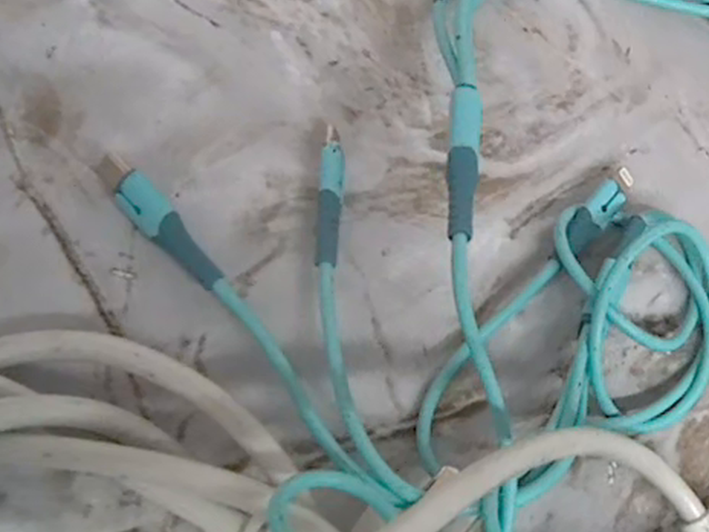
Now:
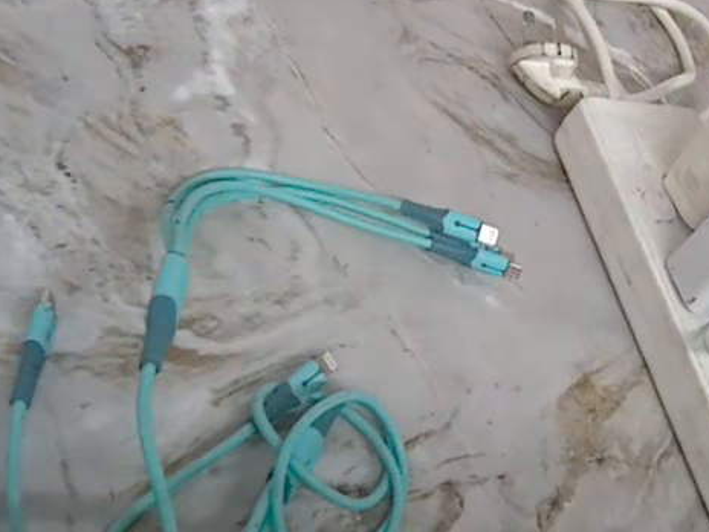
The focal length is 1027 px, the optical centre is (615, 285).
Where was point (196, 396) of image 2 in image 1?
[492, 229]
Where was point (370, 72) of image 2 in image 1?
out of view
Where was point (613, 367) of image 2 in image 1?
out of view
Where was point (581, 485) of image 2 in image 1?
out of view
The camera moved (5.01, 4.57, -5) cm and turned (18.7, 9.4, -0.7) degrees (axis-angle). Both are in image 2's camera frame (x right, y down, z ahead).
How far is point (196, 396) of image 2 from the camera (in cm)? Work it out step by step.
In image 1: (492, 229)
Lens distortion: small, but non-square pixels can throw off triangulation
Estimated depth ≈ 32.6 cm
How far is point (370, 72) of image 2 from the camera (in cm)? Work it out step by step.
In image 1: out of view, so can't triangulate
Estimated depth ≈ 44.9 cm
